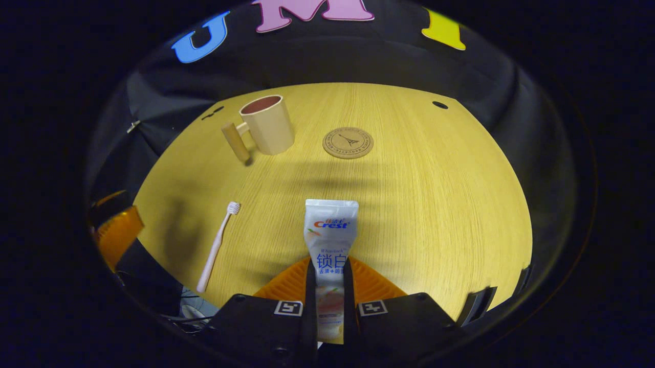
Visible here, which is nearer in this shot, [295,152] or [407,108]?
[295,152]

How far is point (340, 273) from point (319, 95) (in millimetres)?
514

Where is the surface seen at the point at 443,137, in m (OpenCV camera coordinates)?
(0.249, -0.126, 0.274)

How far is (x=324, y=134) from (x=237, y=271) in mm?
306

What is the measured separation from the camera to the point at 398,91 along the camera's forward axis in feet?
1.393

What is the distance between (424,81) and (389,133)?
407mm

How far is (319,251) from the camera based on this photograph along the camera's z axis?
12.3 centimetres

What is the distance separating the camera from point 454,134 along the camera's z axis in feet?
0.909

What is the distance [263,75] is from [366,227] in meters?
0.675

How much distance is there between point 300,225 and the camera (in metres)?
0.203

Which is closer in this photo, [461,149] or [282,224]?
[282,224]

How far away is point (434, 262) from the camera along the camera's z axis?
5.85 inches

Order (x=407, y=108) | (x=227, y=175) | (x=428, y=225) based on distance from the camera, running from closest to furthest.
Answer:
(x=428, y=225)
(x=227, y=175)
(x=407, y=108)

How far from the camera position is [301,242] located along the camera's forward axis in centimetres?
19.0

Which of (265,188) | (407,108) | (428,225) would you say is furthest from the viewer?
(407,108)

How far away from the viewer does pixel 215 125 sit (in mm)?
427

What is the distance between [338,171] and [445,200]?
6.80 inches

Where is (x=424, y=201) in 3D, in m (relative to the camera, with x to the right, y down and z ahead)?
(0.134, 0.021, 0.199)

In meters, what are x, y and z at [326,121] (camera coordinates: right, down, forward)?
(-0.003, -0.170, 0.337)

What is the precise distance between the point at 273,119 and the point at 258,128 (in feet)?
0.101

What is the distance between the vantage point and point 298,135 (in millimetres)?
316

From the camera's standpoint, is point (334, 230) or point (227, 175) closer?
point (334, 230)

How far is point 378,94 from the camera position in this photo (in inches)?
16.11
